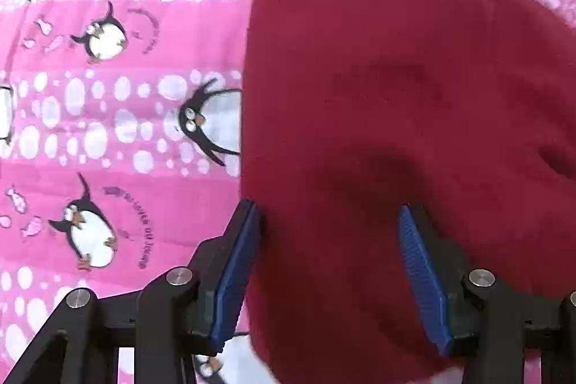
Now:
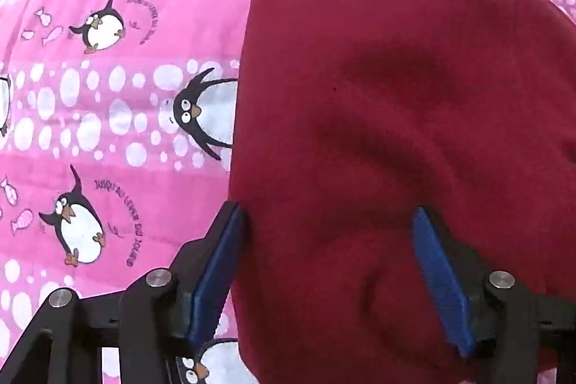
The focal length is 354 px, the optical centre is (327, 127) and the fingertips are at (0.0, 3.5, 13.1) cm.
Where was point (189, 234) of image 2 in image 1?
[201, 234]
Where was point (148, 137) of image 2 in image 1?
[154, 145]
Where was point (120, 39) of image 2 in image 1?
[123, 49]
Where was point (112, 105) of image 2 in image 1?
[118, 114]
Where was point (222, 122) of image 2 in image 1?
[225, 130]
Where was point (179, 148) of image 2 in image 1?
[185, 155]
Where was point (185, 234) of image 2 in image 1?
[196, 235]
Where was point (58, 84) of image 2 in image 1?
[62, 93]
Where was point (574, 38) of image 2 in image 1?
[556, 42]
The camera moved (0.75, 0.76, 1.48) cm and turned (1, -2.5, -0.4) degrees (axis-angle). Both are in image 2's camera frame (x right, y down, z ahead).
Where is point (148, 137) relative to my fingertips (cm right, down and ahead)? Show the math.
Match in image 1: (154, 145)
Lens distortion: too large to triangulate
Depth by eye ≈ 18.3 cm
Right of the camera ≈ -10.2 cm
Down from the camera ≈ 0.6 cm
From the fingertips = (right, down, depth) − fingertips = (-10.2, 0.6, 18.3) − (0.0, 3.5, 13.1) = (-10.2, -2.9, 5.2) cm
Would closing now pinch that exact spot? no
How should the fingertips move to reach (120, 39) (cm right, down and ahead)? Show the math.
Match in image 1: (123, 49)
Lens distortion: too large to triangulate
Depth by eye ≈ 20.0 cm
Right of the camera ≈ -13.8 cm
Down from the camera ≈ -5.8 cm
From the fingertips = (right, down, depth) − fingertips = (-13.8, -5.8, 20.0) − (0.0, 3.5, 13.1) = (-13.8, -9.3, 6.9) cm
Would closing now pinch that exact spot? no
